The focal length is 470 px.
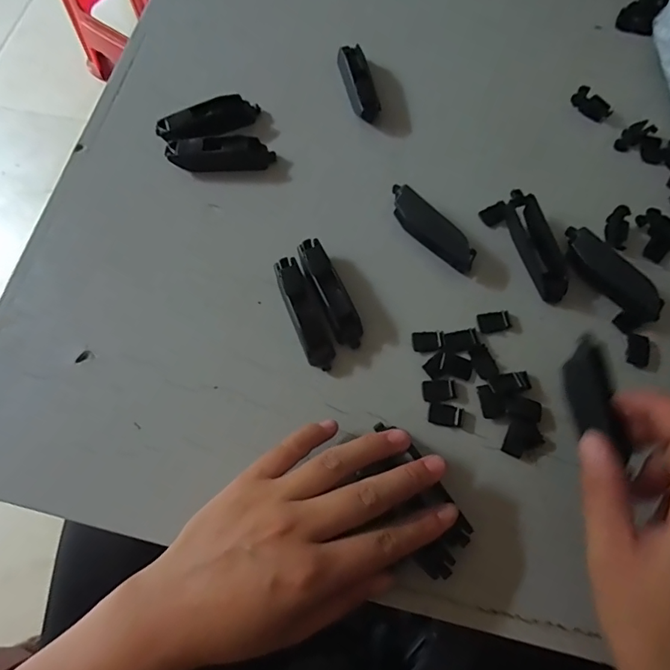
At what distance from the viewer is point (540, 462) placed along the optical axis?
271 mm

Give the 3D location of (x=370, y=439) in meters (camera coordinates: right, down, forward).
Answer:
(0.019, 0.055, 0.247)

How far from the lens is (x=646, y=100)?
34.4 cm

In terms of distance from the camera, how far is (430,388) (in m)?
0.285

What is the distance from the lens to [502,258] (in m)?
0.311

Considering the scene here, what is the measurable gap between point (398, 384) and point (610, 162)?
0.745ft

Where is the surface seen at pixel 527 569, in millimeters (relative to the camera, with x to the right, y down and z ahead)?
(105, 128, 255)

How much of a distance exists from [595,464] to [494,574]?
0.088m

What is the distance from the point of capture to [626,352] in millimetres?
286

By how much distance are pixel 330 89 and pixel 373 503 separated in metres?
0.301

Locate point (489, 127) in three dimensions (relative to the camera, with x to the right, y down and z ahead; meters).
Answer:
(0.114, -0.154, 0.346)

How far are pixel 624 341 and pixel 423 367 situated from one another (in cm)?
12.6

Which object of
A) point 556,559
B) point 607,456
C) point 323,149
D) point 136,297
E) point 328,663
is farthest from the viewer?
point 328,663

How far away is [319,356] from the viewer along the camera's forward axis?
0.952ft

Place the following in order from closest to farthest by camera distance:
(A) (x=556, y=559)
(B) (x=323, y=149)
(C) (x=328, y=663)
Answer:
(A) (x=556, y=559)
(B) (x=323, y=149)
(C) (x=328, y=663)

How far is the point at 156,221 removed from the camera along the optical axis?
0.321 meters

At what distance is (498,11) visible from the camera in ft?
1.264

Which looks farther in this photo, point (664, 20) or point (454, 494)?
point (664, 20)

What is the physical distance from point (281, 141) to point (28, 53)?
1.253 m

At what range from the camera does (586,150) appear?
339mm

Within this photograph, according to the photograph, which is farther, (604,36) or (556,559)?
(604,36)

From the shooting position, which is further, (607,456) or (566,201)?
(566,201)

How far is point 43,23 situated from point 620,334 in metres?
1.516
